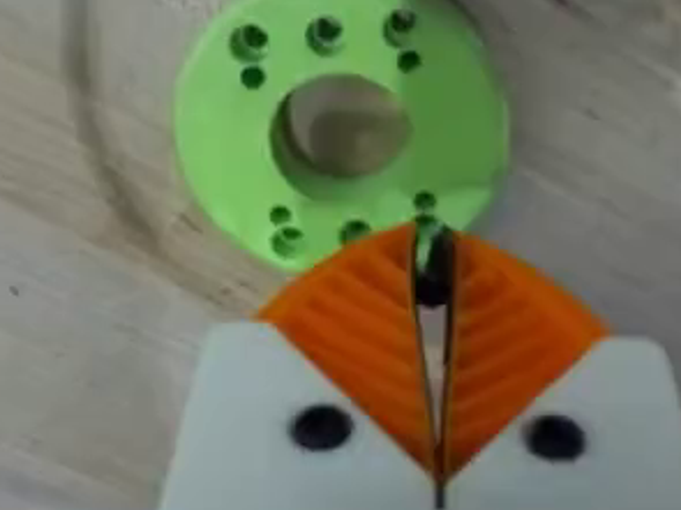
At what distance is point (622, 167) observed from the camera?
0.786 feet

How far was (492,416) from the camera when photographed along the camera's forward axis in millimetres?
149

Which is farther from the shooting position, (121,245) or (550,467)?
(121,245)

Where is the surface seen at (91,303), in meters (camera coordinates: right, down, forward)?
(-0.078, 0.015, 0.277)

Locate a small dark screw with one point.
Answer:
[435, 268]

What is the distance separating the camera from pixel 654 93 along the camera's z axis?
22.8 centimetres

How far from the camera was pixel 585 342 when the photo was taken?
160 mm

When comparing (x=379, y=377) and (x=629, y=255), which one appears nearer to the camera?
(x=379, y=377)

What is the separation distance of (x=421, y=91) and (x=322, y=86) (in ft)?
0.107

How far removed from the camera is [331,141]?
0.786 ft

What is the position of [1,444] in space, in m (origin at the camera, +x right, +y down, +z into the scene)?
(-0.117, 0.065, 0.310)

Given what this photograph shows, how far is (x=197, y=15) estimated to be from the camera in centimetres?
22.7

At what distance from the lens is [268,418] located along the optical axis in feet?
0.478

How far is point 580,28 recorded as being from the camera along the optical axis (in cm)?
22.1

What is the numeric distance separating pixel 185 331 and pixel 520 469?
0.168 meters

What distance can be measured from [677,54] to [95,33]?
15.8 cm

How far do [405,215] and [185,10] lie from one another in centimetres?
8.1

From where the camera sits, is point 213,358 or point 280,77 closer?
point 213,358
